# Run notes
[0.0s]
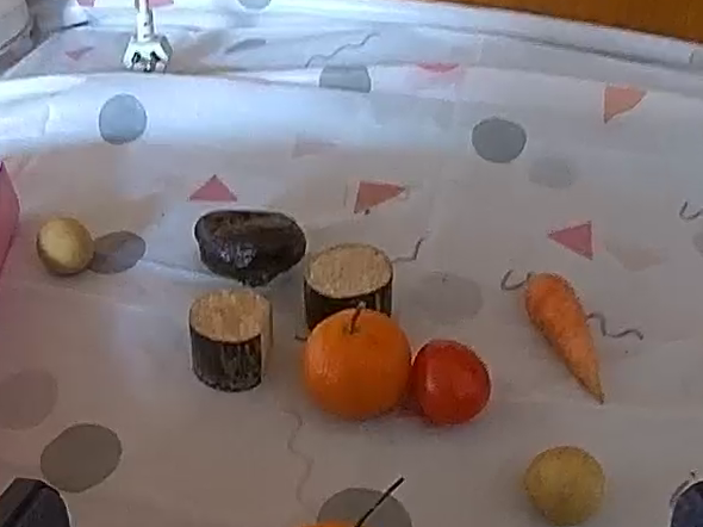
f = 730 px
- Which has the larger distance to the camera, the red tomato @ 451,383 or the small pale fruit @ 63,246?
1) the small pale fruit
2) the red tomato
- 1
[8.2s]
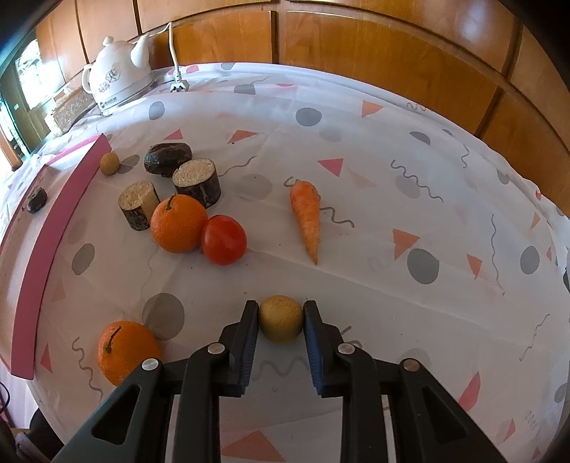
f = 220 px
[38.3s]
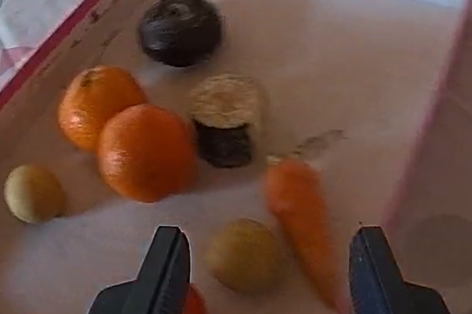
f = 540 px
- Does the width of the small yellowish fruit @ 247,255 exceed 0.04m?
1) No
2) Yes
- 1
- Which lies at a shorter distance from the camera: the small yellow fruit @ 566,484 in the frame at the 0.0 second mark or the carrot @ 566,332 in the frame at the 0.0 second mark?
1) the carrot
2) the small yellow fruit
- 2
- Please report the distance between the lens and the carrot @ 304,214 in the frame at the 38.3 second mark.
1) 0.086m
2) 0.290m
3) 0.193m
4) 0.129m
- 3
